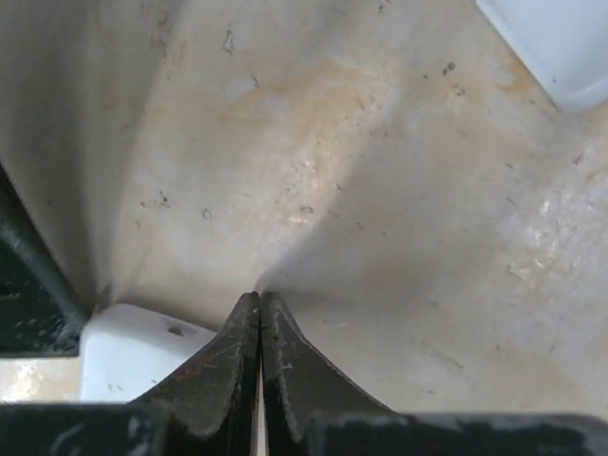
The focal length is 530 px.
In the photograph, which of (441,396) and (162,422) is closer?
(162,422)

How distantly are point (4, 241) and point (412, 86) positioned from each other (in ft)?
0.334

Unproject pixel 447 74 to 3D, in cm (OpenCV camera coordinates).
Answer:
(3.3, -3.5, 12.4)

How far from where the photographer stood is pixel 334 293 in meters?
0.145

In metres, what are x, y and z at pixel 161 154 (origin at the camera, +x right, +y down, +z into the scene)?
(-0.040, -0.021, 0.147)

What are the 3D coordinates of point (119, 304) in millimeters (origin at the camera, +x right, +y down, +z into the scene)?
(-58, 24, 164)

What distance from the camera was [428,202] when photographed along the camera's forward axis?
13.3 cm

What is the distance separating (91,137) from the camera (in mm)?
150

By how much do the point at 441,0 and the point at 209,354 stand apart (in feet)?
0.299

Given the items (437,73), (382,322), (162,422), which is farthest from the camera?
(382,322)

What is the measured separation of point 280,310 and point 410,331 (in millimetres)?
38

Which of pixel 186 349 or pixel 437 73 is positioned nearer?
pixel 437 73

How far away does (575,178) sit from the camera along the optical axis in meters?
0.124

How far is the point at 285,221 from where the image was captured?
0.143 meters

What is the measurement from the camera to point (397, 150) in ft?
0.430

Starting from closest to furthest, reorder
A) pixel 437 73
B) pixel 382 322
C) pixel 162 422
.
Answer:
pixel 162 422
pixel 437 73
pixel 382 322

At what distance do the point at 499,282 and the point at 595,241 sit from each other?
0.023m

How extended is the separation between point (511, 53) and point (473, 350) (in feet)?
0.242

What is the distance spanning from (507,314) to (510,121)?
48mm

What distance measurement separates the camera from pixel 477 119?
0.125 metres

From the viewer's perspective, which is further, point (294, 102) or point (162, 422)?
point (294, 102)

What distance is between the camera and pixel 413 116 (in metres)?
0.128

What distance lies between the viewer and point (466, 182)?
0.130 m
